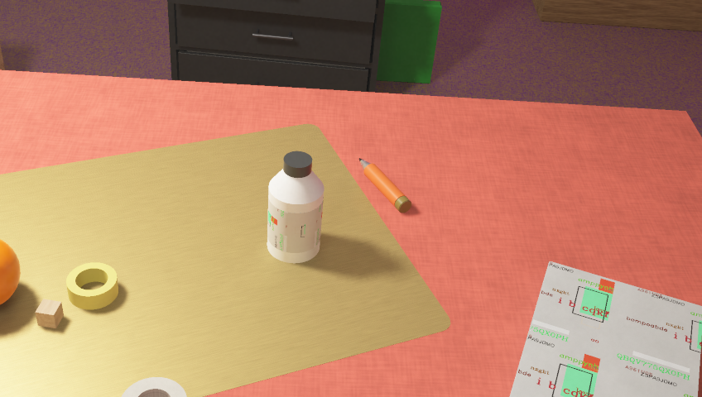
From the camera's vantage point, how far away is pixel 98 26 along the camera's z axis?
272.9 centimetres

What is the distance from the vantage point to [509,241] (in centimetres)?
101.2

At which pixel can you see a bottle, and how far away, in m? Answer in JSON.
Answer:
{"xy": [295, 210], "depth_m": 0.907}

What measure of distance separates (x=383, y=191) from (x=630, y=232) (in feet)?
0.99

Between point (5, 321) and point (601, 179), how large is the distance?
0.73 metres

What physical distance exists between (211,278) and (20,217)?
0.24 metres

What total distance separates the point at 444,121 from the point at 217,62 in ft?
4.12

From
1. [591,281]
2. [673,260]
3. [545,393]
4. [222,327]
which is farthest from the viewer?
[673,260]

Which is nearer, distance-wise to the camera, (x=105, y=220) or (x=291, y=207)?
(x=291, y=207)

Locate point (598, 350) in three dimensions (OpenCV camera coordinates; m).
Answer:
(0.244, 0.149, 0.853)

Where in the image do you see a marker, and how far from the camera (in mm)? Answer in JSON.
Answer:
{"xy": [386, 186], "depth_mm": 1050}

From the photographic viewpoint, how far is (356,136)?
3.802 feet

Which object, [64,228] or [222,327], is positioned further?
[64,228]

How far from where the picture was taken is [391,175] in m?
1.10

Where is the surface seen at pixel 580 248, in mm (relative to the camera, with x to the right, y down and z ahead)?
(268, 58, 1013)

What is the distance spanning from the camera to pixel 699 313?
0.91 m

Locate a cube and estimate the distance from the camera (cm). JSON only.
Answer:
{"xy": [49, 313], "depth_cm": 84.1}

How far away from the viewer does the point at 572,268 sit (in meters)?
0.95

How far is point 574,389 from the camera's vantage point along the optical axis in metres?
0.81

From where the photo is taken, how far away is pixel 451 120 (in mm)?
1210
